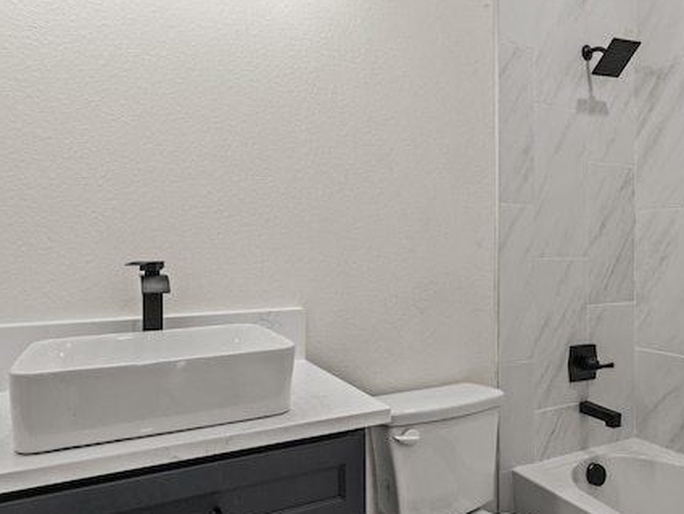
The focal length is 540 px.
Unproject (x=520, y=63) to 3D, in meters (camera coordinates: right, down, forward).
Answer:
(0.63, -0.68, 1.88)

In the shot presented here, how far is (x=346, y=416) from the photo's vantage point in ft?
3.53

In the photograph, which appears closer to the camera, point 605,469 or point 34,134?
point 34,134

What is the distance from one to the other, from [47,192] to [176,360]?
615 mm

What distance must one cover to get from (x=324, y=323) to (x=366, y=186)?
43 cm

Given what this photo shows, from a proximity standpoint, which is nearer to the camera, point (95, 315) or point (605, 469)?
point (95, 315)

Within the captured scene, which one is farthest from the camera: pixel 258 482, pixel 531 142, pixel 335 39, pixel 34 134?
pixel 531 142

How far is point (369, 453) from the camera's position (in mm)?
1630

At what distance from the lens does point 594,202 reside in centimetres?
201

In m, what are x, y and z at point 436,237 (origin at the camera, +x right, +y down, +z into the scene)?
(0.31, -0.06, 1.75)

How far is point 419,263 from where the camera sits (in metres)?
1.72

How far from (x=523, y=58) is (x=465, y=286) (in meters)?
0.83

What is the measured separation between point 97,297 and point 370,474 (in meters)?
0.92

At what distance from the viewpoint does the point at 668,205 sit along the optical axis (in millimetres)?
1972

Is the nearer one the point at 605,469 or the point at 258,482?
the point at 258,482

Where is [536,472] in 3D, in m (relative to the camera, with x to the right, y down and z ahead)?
(0.68, 0.75, 1.84)

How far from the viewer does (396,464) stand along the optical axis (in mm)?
1481

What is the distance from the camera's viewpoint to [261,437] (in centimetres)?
100

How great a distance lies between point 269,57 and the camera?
1.52 meters

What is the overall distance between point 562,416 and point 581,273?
542mm

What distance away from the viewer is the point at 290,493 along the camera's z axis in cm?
104

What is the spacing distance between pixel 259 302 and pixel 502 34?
4.02ft

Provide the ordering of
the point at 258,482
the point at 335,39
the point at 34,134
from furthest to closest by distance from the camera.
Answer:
1. the point at 335,39
2. the point at 34,134
3. the point at 258,482
